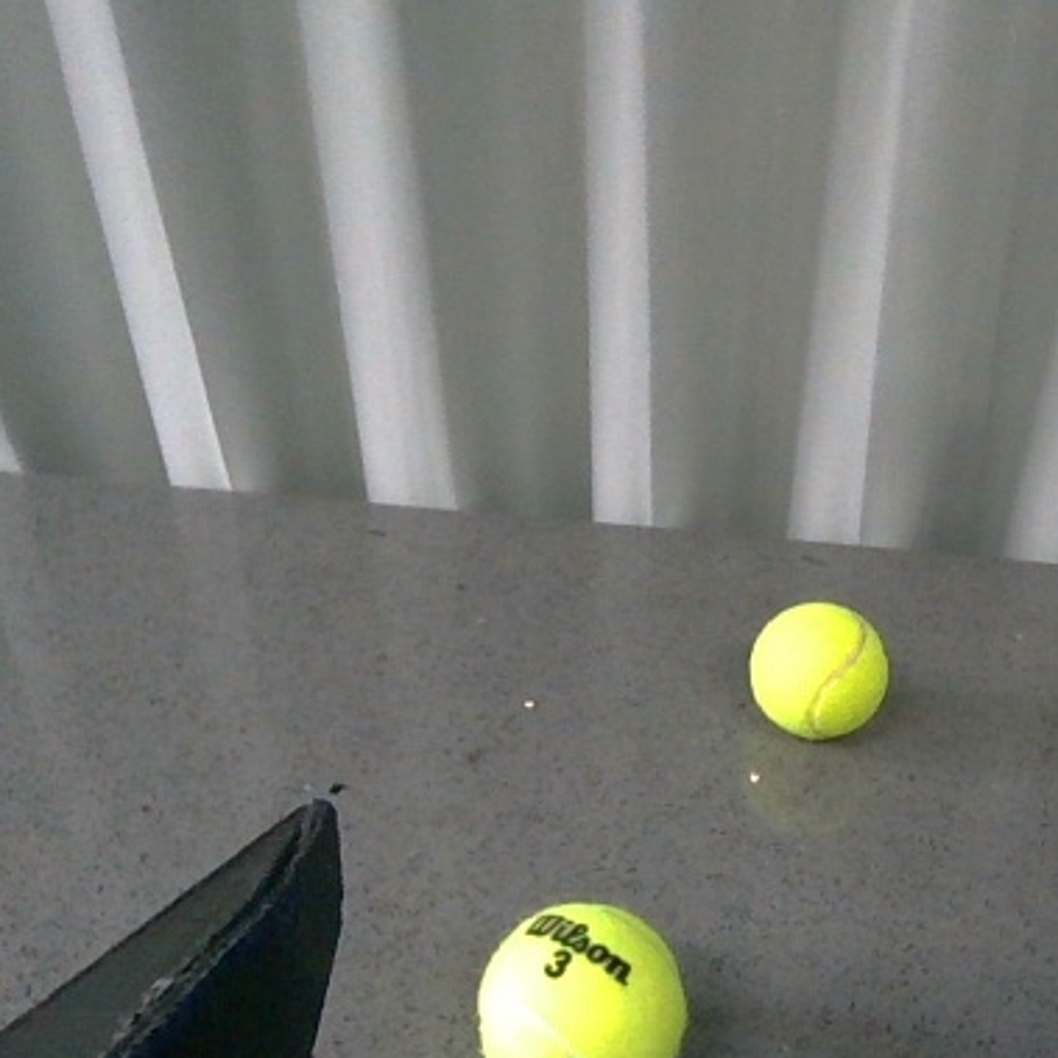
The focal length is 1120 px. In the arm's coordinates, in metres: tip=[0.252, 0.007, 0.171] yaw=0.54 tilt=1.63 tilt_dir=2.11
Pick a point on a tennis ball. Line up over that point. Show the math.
Tennis ball: pixel (579, 1003)
Where the gripper would land: below the picture
Gap right in the picture ≈ -0.037 m
Gap up in the picture ≈ 0.176 m
Picture right, in the arm's axes = (cos(yaw), sin(yaw)) = (cos(0.54), sin(0.54)) = (0.858, 0.514)
Picture up, in the arm's axes = (-sin(yaw), cos(yaw)) = (-0.514, 0.858)
Move = gap right × picture right + gap up × picture up = -0.037 × (0.858, 0.514) + 0.176 × (-0.514, 0.858) = (-0.122, 0.132) m
New position = tip + move = (0.252, 0.007) + (-0.122, 0.132) = (0.130, 0.139) m
Length of the move = √((-0.122)² + 0.132²) = 0.180 m
Already lined up (within 0.02 m)? 0.180 ≥ 0.02, so no
